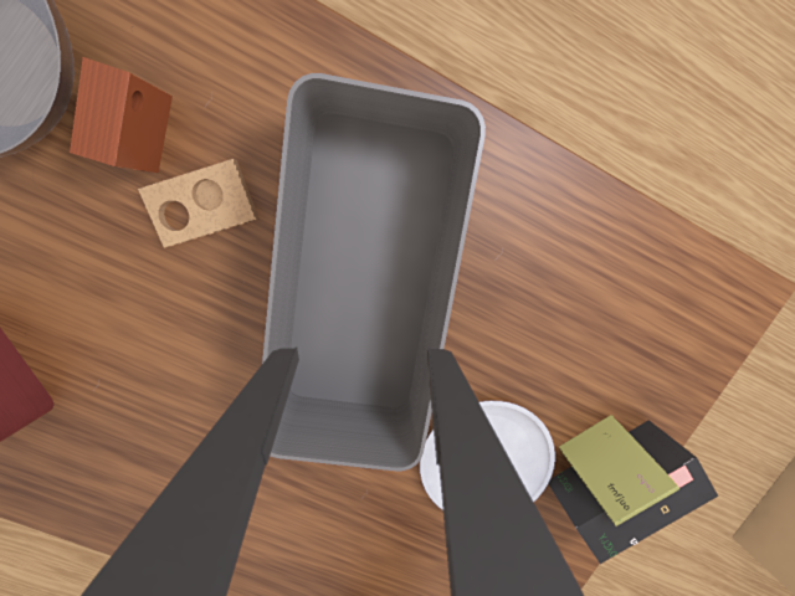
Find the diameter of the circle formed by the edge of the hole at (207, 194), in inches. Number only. 1
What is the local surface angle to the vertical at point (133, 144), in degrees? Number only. 0
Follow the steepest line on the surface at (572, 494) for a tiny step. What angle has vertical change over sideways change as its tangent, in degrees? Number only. 90
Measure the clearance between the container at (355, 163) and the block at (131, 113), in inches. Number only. 4
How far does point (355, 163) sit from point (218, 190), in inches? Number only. 5
